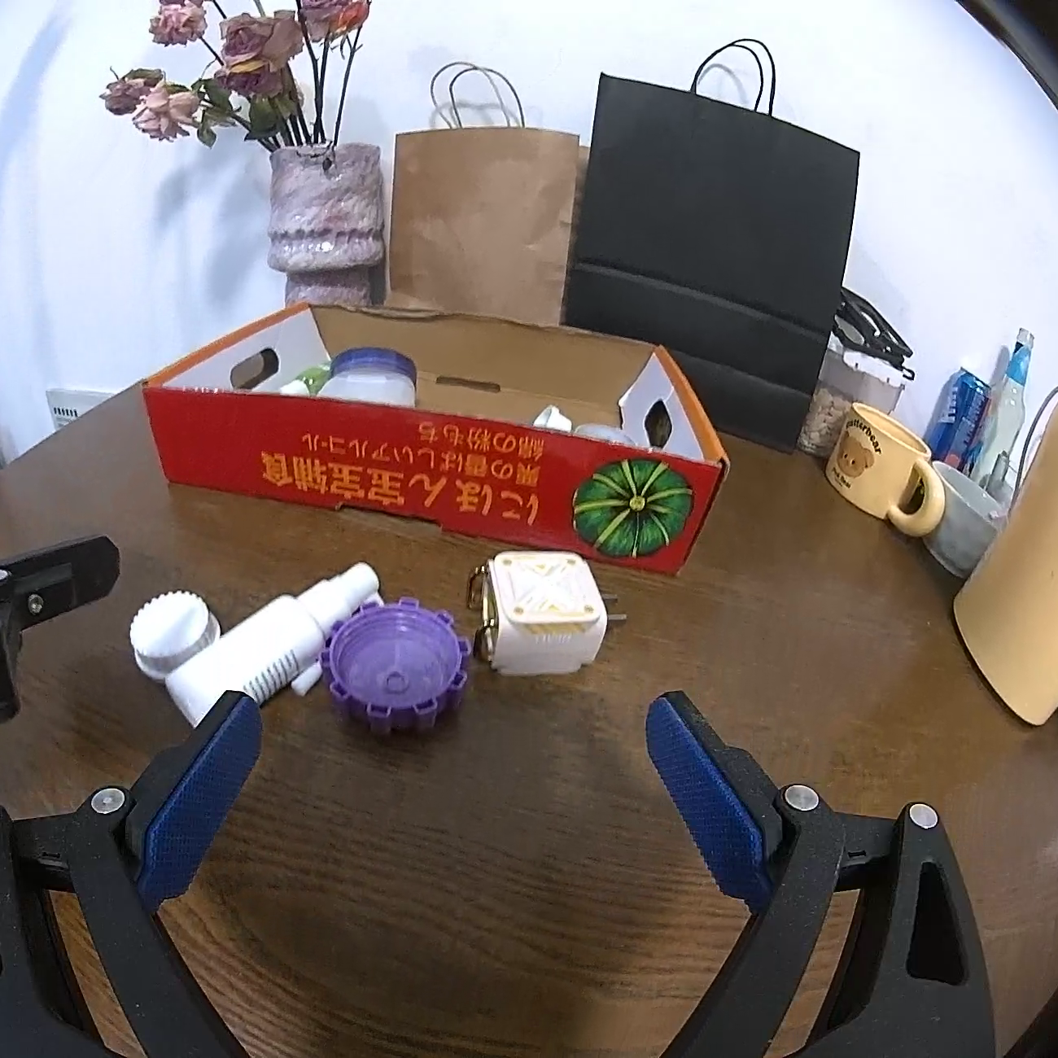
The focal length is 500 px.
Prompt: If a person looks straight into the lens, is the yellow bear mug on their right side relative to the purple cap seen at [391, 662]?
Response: no

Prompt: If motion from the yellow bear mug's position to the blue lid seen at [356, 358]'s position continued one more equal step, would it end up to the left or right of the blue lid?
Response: left

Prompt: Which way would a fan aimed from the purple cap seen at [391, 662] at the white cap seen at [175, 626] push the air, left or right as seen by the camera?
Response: left

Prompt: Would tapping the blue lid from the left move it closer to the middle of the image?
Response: yes

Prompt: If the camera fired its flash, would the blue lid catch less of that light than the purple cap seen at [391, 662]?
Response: yes

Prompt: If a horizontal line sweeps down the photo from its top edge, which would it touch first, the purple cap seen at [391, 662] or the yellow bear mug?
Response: the yellow bear mug

